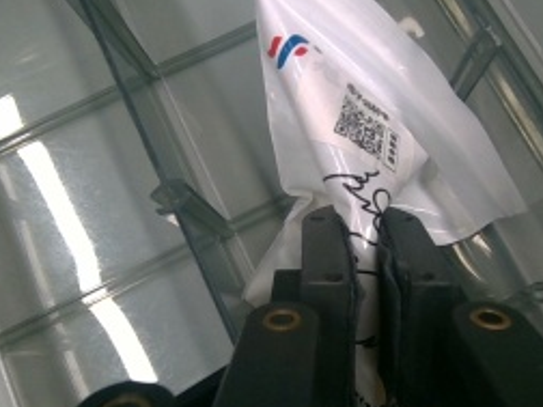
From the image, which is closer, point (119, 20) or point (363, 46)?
point (363, 46)

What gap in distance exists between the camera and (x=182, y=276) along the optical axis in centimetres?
11.9

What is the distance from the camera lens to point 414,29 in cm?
12.5

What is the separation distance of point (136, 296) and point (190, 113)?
0.162 ft

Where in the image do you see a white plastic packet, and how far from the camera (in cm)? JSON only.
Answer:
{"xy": [367, 119], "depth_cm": 7.9}

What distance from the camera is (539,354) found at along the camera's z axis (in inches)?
2.23

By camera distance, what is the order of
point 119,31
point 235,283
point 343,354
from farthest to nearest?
point 119,31
point 235,283
point 343,354

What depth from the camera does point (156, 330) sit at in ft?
0.382

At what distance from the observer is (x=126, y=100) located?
13.2 centimetres

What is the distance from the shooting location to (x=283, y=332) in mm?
65

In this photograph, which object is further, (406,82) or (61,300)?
(61,300)

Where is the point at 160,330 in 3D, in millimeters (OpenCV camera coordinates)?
(-27, 31, 116)

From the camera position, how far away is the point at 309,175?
0.283 feet

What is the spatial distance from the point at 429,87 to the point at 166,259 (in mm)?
75

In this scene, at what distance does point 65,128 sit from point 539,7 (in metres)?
0.134

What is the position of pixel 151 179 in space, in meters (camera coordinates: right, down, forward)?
(-0.031, -0.006, 0.126)

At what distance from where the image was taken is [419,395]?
0.237 ft

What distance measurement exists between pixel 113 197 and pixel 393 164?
0.254 feet
